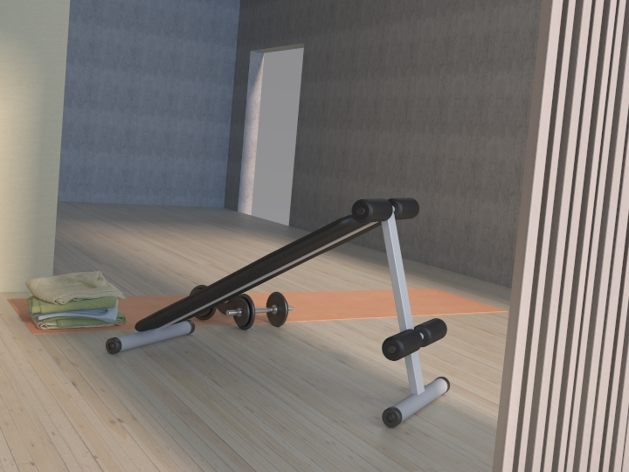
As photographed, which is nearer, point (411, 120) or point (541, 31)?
point (541, 31)

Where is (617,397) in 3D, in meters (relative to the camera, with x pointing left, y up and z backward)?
(-0.54, -0.29, -1.37)

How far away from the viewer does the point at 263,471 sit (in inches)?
86.5

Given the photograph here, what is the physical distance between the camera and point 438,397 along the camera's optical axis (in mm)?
2979

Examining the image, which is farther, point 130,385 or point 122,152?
point 122,152

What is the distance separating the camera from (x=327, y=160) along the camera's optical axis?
26.6ft

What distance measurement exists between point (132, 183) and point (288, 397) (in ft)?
24.3

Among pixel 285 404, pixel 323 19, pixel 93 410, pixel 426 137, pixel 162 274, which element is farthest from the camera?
pixel 323 19

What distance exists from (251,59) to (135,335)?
23.2 ft

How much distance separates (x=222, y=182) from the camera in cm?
1039

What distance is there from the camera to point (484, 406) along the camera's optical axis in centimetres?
290

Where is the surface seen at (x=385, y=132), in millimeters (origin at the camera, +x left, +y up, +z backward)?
(-665, 967, -7175)

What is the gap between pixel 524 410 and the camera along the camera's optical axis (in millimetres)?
1232

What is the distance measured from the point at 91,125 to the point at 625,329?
29.1 ft

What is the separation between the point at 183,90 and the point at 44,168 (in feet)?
19.4

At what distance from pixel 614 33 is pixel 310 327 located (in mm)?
2898

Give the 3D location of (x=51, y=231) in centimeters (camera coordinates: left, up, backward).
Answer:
(142, 3, -429)

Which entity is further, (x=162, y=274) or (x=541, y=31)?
(x=162, y=274)

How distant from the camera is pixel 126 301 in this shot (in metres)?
4.21

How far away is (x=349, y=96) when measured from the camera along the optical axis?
7733 mm

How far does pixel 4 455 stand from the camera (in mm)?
2184

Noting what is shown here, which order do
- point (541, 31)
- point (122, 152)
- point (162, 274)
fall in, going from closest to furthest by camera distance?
point (541, 31) → point (162, 274) → point (122, 152)

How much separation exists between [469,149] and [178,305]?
11.9 ft
